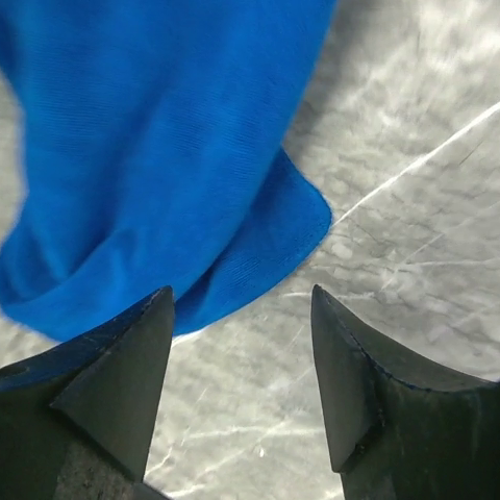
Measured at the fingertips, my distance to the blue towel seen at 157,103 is 9 cm.
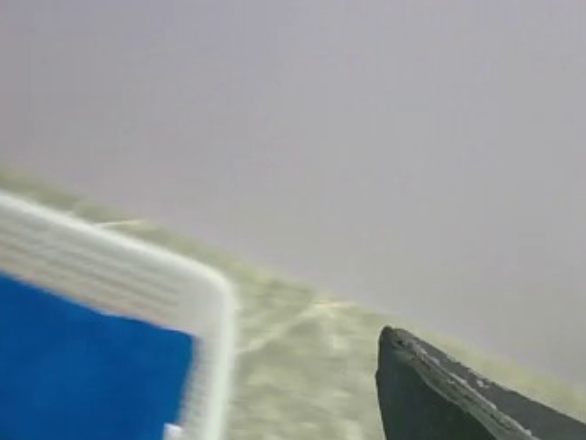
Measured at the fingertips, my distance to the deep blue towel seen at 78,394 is 43 cm.
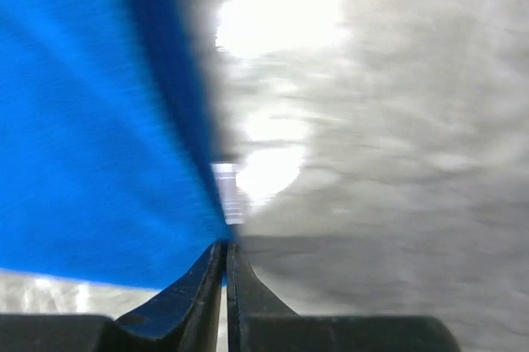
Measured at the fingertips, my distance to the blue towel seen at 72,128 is 9 cm.
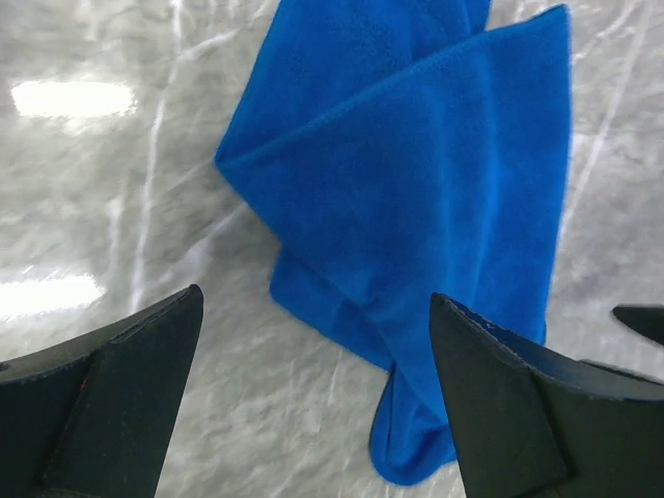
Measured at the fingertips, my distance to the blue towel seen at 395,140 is 10 cm.
